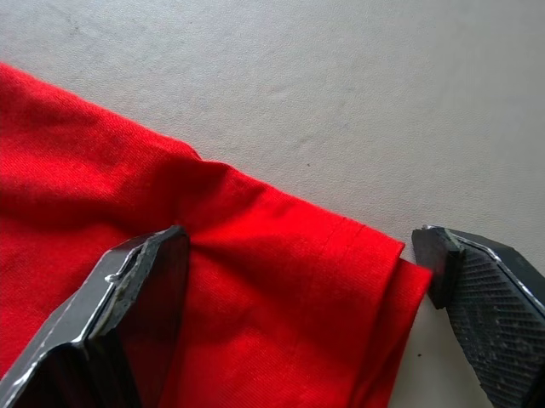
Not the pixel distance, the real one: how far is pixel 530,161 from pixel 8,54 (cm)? Around 18.2 cm, point to point.
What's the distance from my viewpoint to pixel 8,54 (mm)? Approximately 114 mm.
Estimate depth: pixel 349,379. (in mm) Roughly 83 mm from the viewpoint.
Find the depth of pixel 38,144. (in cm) Looks like 9.7 cm.
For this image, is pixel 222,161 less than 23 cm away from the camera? yep
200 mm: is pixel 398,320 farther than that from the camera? nope
